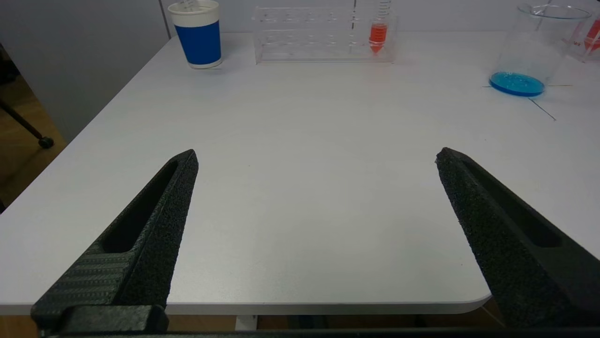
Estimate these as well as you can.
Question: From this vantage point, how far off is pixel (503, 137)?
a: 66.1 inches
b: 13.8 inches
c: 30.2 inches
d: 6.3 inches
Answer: b

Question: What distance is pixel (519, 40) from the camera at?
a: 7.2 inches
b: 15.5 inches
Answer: b

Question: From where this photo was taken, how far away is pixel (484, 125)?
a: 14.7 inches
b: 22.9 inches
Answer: a

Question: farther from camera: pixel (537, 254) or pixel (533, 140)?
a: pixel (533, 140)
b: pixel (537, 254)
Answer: a

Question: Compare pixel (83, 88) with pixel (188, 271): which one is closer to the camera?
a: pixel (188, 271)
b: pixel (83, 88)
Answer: a

